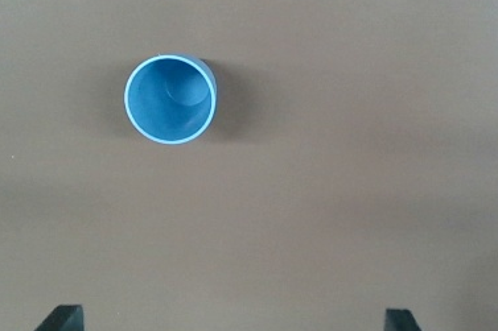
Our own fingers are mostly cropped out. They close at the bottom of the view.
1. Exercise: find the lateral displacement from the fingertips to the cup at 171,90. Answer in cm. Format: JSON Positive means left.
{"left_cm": 9.4}
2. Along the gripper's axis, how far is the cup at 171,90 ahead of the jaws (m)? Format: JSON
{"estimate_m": 0.390}
